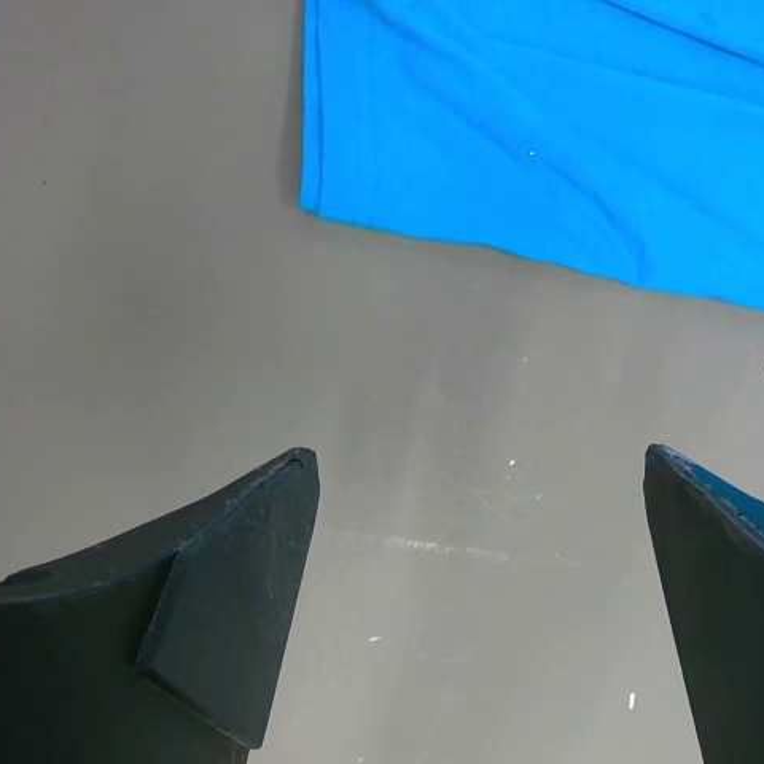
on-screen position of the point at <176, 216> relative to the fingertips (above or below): Above.
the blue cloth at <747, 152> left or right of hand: Right.
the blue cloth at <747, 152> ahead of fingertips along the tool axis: 20 centimeters.
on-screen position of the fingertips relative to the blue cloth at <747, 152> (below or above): Below.
